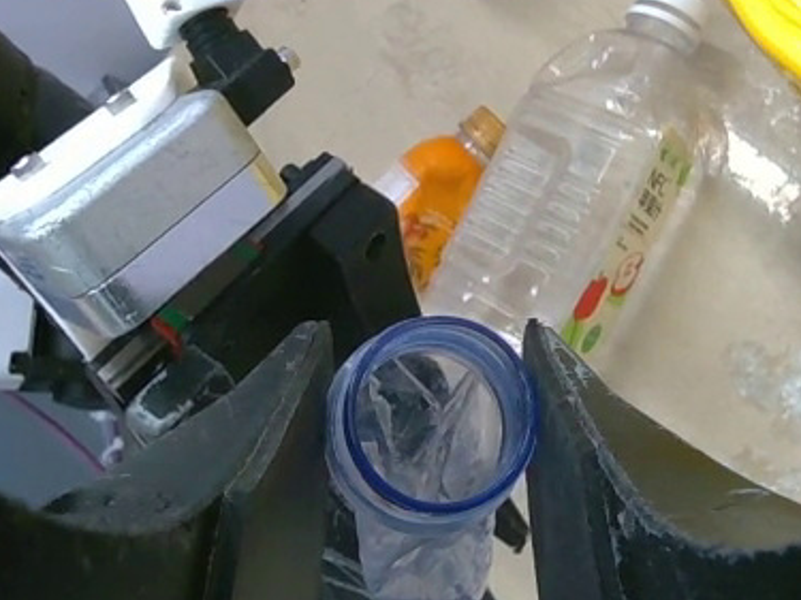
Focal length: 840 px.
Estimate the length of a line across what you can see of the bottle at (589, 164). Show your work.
Real span ≈ 10.6 cm
Endpoints: (508, 124), (686, 213)
Span in pixels = √((686 − 508)² + (213 − 124)²) = 199 px
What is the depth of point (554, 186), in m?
0.41
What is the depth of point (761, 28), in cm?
20.8
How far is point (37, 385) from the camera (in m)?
0.47
